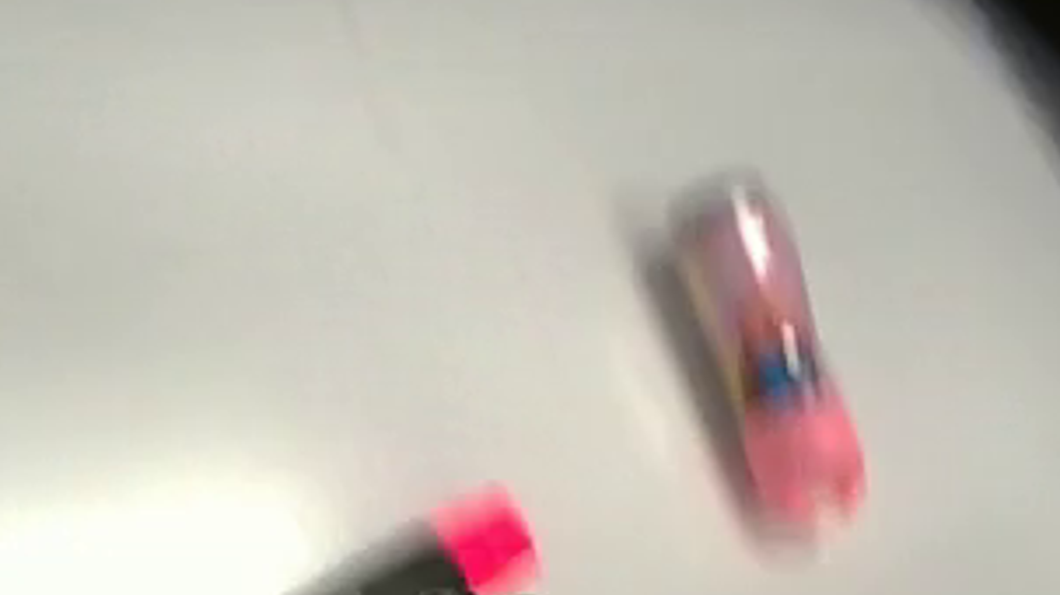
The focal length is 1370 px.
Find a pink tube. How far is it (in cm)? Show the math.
Position in the image: (760, 355)
Opposite edges: (714, 187), (821, 513)
Apparent size = sqrt((821 - 714)^2 + (513 - 187)^2) = 343 px
Real size ≈ 13.5 cm
Depth = focal length * real size / apparent size = 1370 * 13.5 / 343 = 53.9 cm
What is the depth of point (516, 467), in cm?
47.5
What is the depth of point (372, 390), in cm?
45.6
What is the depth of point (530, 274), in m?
0.519
